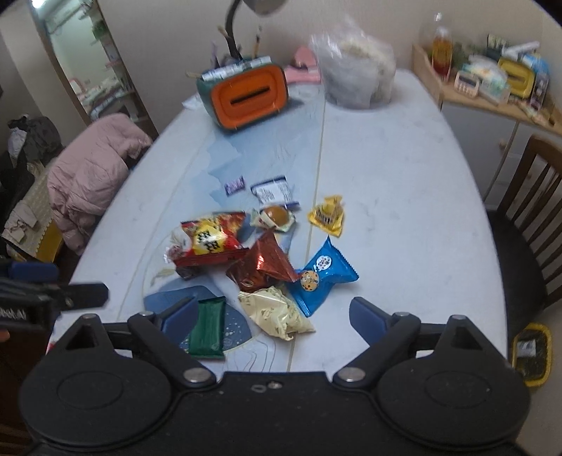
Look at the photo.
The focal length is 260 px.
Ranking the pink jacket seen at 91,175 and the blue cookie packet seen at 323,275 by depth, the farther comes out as the pink jacket.
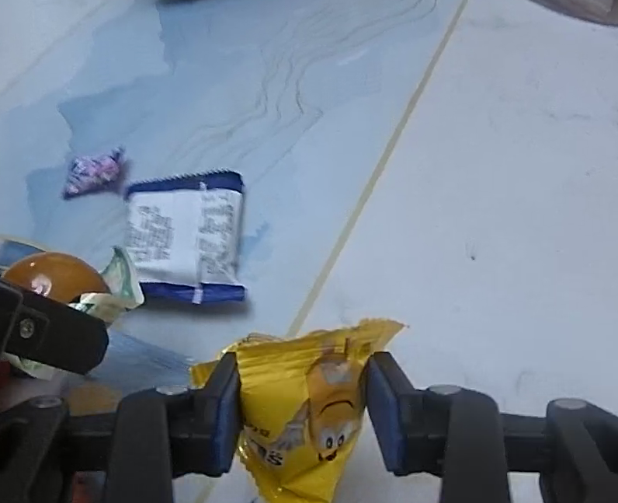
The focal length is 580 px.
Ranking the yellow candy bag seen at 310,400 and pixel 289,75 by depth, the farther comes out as pixel 289,75.
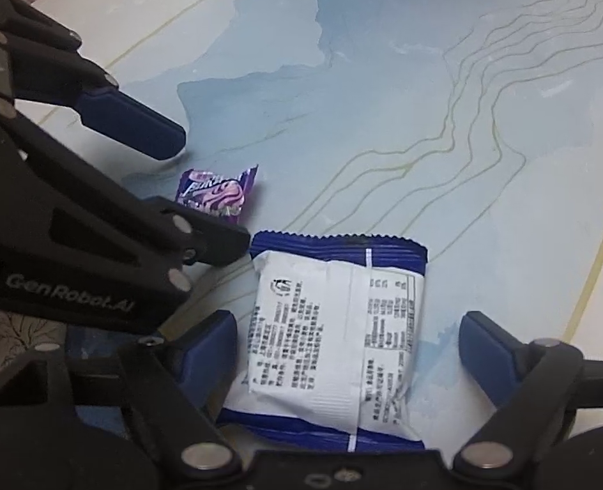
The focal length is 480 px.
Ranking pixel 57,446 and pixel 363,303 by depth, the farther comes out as pixel 363,303.
